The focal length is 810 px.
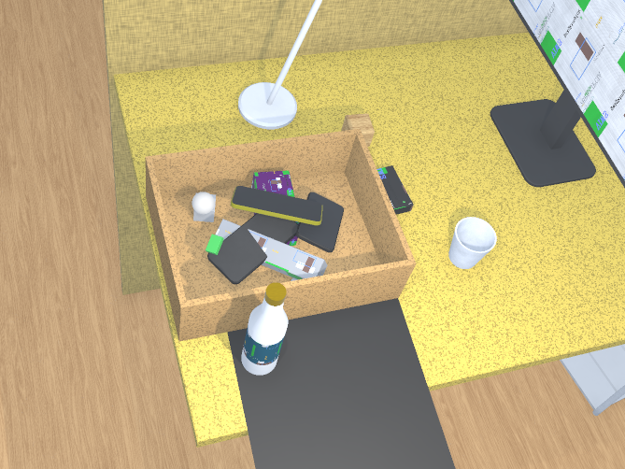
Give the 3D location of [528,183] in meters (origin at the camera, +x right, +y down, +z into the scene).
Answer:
(0.444, -0.105, 1.658)

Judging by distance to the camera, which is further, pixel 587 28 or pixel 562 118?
pixel 562 118

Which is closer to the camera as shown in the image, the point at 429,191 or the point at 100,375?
the point at 429,191

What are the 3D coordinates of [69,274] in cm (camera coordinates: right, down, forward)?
(-72.7, 11.9, 241.8)

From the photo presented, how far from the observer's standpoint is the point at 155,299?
241.9cm

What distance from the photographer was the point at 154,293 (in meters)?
2.428

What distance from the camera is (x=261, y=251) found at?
54.36 inches

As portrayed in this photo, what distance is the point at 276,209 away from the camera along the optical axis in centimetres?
138.8

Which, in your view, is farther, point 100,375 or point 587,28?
point 100,375

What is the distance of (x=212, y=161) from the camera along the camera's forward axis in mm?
1441

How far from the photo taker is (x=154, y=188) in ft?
4.461

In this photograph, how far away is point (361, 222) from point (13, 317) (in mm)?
1256

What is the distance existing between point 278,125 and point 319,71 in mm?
197

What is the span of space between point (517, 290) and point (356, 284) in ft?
1.130

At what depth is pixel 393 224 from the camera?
4.591 feet

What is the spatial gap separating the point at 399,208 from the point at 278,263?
301mm

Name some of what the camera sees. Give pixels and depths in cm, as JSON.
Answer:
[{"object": "phone", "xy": [276, 206], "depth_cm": 140.0}, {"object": "monitor", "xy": [604, 63], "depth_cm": 148.7}, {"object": "bottle", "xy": [265, 332], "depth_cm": 121.4}]

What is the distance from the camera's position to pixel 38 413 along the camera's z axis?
217.9 cm
